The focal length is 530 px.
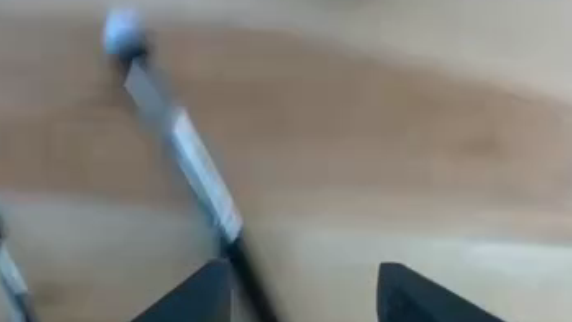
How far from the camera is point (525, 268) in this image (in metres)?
0.16

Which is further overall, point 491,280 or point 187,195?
point 491,280

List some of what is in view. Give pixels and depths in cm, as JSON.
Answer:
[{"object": "dark-handled paintbrush", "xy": [201, 192], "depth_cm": 11.6}]

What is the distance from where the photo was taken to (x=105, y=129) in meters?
0.11

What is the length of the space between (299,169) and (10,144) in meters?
0.06

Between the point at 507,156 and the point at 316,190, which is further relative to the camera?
the point at 507,156

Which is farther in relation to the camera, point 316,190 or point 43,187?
point 316,190

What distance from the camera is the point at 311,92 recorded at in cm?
12.8

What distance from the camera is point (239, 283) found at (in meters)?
0.12

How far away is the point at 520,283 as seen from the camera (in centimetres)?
16.2

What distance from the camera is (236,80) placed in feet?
0.39

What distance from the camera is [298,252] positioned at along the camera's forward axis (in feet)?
0.42

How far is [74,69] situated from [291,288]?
7.0 cm

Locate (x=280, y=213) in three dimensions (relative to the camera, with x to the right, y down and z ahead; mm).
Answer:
(-2, 13, 126)

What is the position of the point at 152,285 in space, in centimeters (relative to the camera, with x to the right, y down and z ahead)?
(-3.0, 2.7, 11.4)

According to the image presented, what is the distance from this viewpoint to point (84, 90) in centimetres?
10.6

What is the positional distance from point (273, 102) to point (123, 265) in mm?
50

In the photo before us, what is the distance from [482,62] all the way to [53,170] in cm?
11.5
